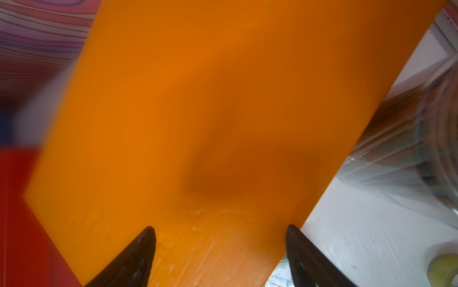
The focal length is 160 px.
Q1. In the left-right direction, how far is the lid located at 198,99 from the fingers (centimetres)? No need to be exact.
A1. Left 2 centimetres

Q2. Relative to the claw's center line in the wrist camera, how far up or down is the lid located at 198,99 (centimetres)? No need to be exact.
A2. Up 6 centimetres

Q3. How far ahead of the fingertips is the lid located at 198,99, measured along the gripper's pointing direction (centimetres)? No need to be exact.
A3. 7 centimetres

